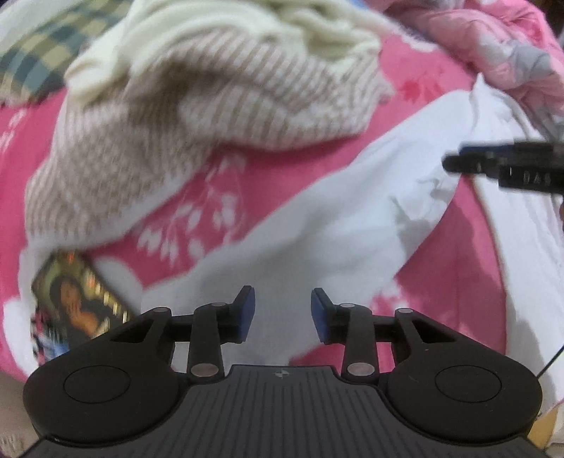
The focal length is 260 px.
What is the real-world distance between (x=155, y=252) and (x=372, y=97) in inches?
10.74

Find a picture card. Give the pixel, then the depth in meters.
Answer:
[81, 303], 0.172 meters

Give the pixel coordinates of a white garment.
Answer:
(317, 218)

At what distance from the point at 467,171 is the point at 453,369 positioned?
176 mm

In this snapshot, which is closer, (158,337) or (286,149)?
(158,337)

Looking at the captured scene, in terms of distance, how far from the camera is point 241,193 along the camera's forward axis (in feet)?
0.744

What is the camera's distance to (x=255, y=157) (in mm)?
243

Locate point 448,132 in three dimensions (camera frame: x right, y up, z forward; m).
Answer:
(0.223, 0.134, 0.279)

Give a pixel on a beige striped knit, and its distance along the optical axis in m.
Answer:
(197, 116), 0.194 m

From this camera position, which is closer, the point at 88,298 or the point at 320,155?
the point at 88,298

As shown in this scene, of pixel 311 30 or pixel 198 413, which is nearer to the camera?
pixel 198 413

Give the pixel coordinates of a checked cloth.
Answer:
[32,60]

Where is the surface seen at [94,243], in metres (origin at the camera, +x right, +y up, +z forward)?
(-0.162, -0.010, 0.179)

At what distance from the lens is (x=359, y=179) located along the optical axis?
223 mm

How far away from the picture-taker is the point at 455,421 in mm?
34

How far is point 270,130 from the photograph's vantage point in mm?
201

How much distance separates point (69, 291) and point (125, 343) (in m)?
0.187

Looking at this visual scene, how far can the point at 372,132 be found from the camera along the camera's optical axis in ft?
0.906

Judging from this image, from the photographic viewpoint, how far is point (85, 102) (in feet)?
0.648

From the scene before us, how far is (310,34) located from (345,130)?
117 millimetres

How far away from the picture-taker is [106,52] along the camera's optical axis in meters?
0.193

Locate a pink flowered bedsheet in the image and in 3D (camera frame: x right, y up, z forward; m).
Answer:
(226, 183), at (-0.052, 0.044, 0.229)
